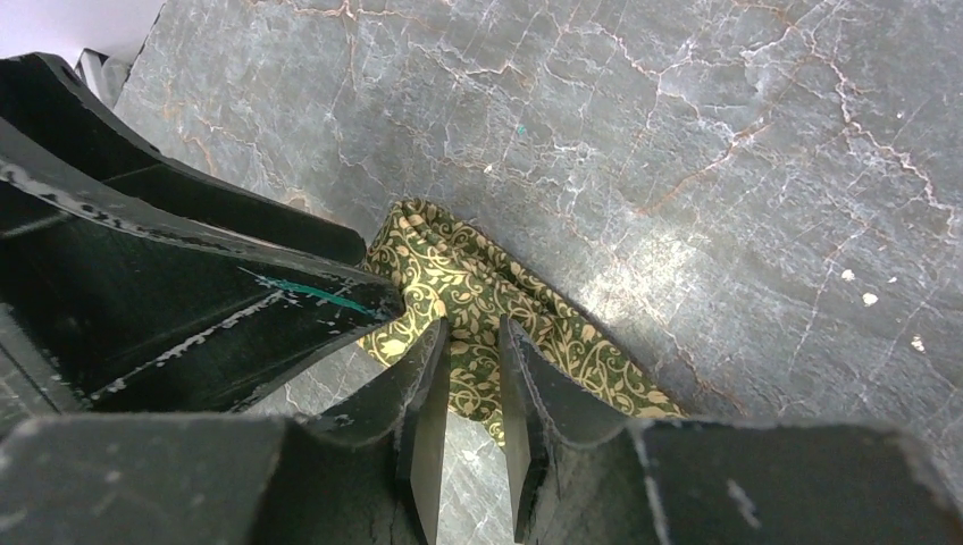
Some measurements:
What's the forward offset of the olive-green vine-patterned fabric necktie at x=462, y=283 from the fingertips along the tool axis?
14mm

